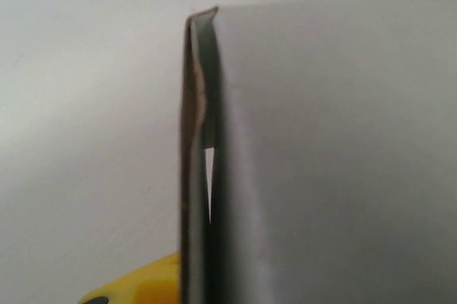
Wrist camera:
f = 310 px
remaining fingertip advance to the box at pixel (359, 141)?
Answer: 6.4 centimetres.
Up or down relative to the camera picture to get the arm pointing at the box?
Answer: Up.
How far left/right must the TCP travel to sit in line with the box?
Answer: Right: 7.1 centimetres.
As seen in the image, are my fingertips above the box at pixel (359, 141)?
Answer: No.
